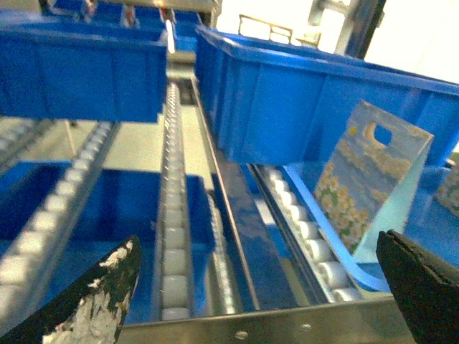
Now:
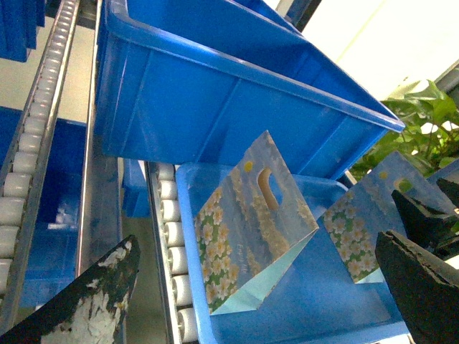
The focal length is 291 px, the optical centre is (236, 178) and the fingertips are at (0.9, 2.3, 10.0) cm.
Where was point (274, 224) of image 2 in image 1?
[390, 156]
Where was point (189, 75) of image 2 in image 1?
[288, 80]
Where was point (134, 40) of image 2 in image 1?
[250, 58]
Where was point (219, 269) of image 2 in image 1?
[347, 223]
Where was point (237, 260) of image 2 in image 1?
[362, 204]
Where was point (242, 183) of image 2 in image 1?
[351, 144]
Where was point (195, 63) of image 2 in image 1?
[291, 69]
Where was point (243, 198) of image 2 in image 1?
[355, 154]
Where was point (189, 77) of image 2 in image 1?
[288, 82]
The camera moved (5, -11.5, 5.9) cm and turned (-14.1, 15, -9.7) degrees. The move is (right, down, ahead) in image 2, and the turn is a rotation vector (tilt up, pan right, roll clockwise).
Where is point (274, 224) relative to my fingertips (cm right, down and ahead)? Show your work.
In image 1: (390, 156)
Lens distortion: small
Corrected for the turn = (390, 156) rotated by (14.1, -15, 9.7) degrees = (314, 106)
Parallax in y = 106 - 224 = -118 px
Pixels from centre = 106 - 178 = -72 px
Depth = (focal length · move down - pixels from centre · move ahead) / parallax = (291 · (-11.5) - (-72) · 5.9) / (-118) = (-3346.5 - (-424.8)) / (-118) = -2921.7 / (-118) = 24.8 cm
Right of the camera = (x - centre x) · depth / focal length = (274 - 236) · 24.8 / 291 = 3.2 cm
Down from the camera = (y - centre y) · depth / focal length = (224 - 178) · 24.8 / 291 = 3.9 cm
From the fingertips = (right, down, depth) - fingertips = (3.2, 3.9, 24.8) - (0.9, 2.3, 10.0) = (2.3, 1.6, 14.8) cm
Would the fingertips close on that exact spot? no
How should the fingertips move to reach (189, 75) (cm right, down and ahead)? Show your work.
In image 1: (288, 80)
Lens distortion: small
Corrected for the turn = (288, 80) rotated by (14.1, -15, 9.7) degrees = (237, -1)
Parallax in y = -1 - 75 = -76 px
Pixels from centre = -1 - 178 = -179 px
Depth = (focal length · move down - pixels from centre · move ahead) / parallax = (291 · (-11.5) - (-179) · 5.9) / (-76) = (-3346.5 - (-1056.1)) / (-76) = -2290.4 / (-76) = 30.1 cm
Right of the camera = (x - centre x) · depth / focal length = (189 - 236) · 30.1 / 291 = -4.9 cm
Down from the camera = (y - centre y) · depth / focal length = (75 - 178) · 30.1 / 291 = -10.7 cm
From the fingertips = (right, down, depth) - fingertips = (-4.9, -10.7, 30.1) - (0.9, 2.3, 10.0) = (-5.8, -13.0, 20.1) cm
Would the fingertips close on that exact spot? no
